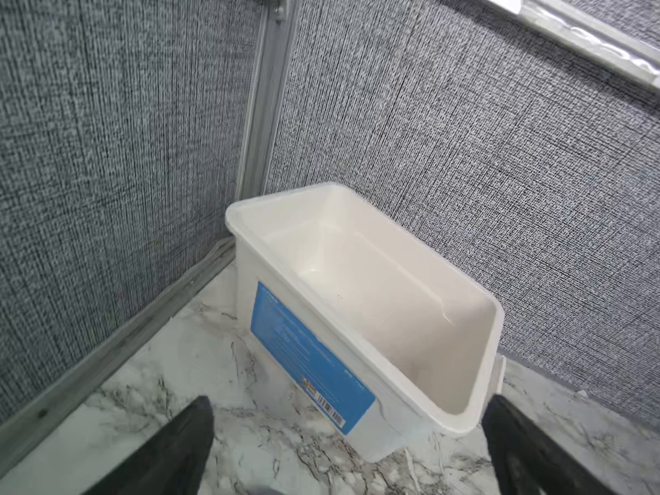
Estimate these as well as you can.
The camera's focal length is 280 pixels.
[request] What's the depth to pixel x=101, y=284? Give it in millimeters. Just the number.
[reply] 361
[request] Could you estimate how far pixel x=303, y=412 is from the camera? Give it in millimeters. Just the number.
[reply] 358
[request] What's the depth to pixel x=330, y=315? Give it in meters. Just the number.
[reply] 0.261
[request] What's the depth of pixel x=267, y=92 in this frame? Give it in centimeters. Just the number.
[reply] 49.0
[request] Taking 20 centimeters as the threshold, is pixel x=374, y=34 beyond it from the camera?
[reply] yes
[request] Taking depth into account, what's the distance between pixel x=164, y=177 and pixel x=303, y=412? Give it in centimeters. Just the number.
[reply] 34.2
